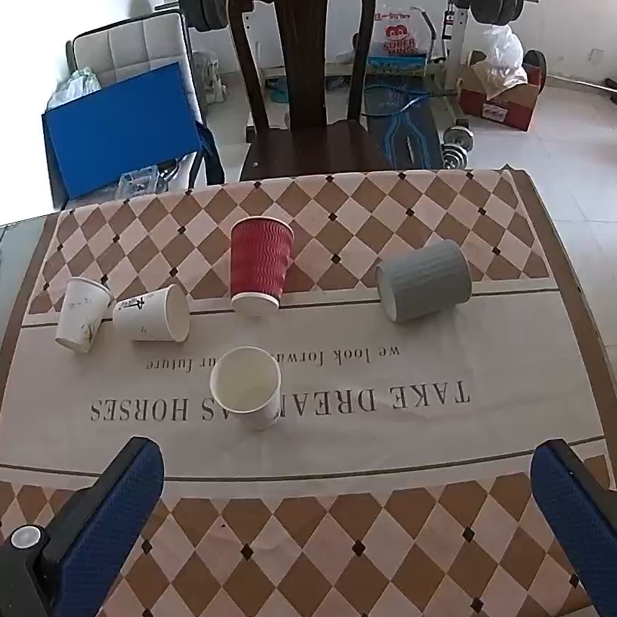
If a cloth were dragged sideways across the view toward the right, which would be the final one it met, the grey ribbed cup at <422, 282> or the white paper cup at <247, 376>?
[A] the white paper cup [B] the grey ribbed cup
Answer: B
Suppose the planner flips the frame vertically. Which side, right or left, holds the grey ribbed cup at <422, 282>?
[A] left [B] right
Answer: B
